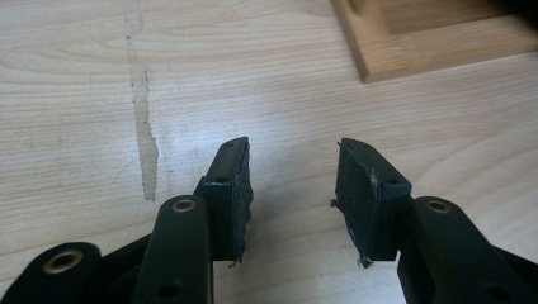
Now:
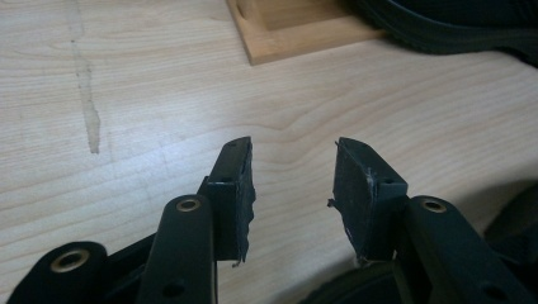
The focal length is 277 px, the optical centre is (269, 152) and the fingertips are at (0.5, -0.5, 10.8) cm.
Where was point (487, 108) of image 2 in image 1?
out of view
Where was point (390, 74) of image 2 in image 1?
out of view
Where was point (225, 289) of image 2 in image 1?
out of view
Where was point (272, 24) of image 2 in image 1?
[395, 25]
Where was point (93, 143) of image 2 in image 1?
[148, 184]
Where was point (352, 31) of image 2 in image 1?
[510, 38]
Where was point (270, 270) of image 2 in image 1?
out of view
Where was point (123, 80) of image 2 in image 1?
[190, 95]
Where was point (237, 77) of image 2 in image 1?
[344, 100]
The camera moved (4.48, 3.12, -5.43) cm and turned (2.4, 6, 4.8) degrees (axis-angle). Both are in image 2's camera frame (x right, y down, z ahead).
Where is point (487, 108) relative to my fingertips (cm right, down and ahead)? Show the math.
Match in image 1: out of view, so can't triangulate
Estimated depth ≈ 21.7 cm
Right of the camera ≈ 17.4 cm
Down from the camera ≈ -3.5 cm
From the fingertips = (right, down, depth) − fingertips = (17.4, -3.5, 21.7) − (0.5, -0.5, 10.8) = (16.9, -3.0, 10.9) cm
Between the fingers? no
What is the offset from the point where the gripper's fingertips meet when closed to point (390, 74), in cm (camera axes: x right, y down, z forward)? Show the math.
Match in image 1: out of view, so can't triangulate
Estimated depth ≈ 21.9 cm
Right of the camera ≈ 9.7 cm
Down from the camera ≈ -6.3 cm
From the fingertips = (right, down, depth) − fingertips = (9.7, -6.3, 21.9) − (0.5, -0.5, 10.8) = (9.2, -5.8, 11.1) cm
Between the fingers? no
